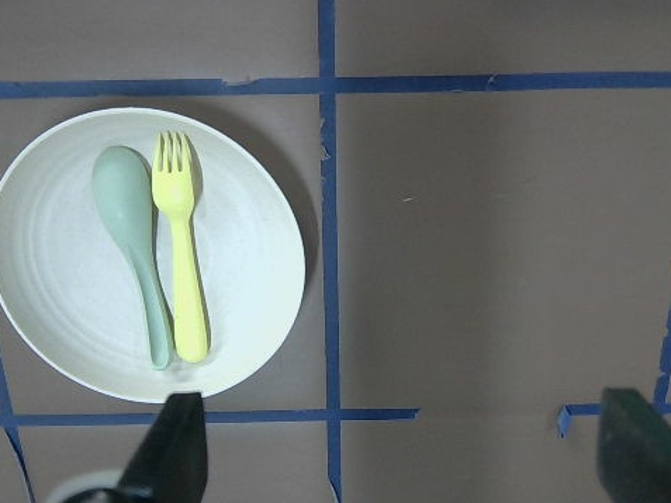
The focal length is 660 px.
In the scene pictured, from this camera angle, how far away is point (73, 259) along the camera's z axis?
43.6 cm

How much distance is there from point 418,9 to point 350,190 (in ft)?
0.382

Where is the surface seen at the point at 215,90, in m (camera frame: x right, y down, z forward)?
(-0.072, -0.098, 0.401)

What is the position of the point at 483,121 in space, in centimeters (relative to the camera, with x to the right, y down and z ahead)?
(9.1, -8.0, 40.3)

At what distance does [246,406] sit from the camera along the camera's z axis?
1.578ft

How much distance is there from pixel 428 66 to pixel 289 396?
249mm

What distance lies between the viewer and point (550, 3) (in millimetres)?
378

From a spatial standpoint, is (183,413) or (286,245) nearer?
(183,413)

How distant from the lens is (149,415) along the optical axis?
485 mm

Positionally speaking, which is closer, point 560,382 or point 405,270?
point 405,270

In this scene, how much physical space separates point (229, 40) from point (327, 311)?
18.6 centimetres

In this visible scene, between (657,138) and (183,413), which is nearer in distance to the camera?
(183,413)

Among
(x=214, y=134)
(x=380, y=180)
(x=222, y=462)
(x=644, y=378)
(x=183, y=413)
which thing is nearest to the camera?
(x=183, y=413)

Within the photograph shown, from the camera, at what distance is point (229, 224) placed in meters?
0.429

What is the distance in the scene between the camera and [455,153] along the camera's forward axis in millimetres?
410

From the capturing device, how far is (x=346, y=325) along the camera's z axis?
0.456m

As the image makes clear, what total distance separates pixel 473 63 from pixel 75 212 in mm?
266

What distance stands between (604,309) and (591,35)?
18.3 centimetres

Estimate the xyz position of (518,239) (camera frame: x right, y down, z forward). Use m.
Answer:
(0.120, -0.008, 0.430)

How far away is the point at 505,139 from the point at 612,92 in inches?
2.73

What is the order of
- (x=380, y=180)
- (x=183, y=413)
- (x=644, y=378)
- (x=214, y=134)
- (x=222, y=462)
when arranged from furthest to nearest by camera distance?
(x=222, y=462)
(x=644, y=378)
(x=380, y=180)
(x=214, y=134)
(x=183, y=413)

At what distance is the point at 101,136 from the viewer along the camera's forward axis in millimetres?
404

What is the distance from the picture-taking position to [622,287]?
44.1cm
